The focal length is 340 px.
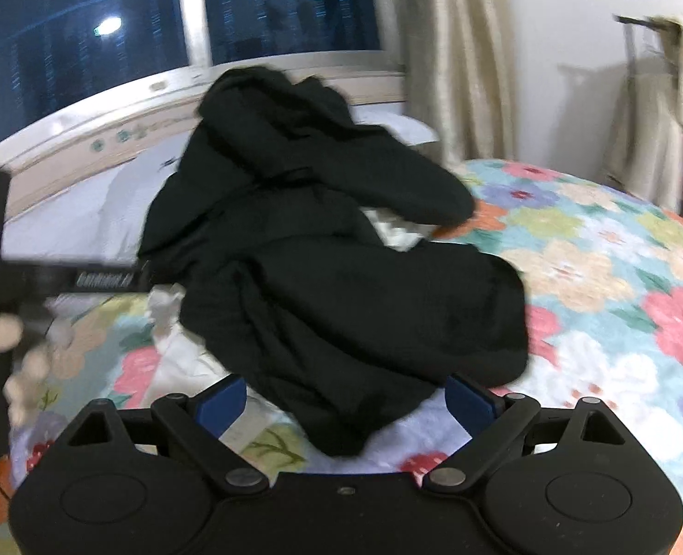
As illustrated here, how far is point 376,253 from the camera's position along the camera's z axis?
27.5 cm

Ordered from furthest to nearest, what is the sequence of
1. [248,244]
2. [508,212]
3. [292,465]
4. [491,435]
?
[508,212], [248,244], [292,465], [491,435]

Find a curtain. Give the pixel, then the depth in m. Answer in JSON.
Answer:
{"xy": [452, 71], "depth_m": 0.825}

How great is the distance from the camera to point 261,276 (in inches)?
8.85

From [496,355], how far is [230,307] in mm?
202

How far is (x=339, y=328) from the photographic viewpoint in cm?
21.1

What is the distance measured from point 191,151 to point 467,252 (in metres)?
0.31

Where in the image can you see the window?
[73, 39]

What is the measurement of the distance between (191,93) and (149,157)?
281mm

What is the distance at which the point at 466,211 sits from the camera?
0.41 meters

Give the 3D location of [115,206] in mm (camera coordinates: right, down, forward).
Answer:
(-379, -125, 478)

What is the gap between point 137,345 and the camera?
32.9cm

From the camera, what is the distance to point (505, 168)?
668mm

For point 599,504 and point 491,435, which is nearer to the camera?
point 599,504

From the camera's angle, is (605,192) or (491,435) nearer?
(491,435)

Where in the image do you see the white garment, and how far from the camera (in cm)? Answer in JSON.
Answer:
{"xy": [175, 363], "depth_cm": 26.8}

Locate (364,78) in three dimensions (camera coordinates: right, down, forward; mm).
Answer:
(71, -619, 938)

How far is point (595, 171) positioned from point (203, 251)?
1299 millimetres

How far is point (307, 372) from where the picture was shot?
20.8 cm

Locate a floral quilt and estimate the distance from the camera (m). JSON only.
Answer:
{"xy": [604, 279], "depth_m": 0.293}

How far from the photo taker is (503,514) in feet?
0.14
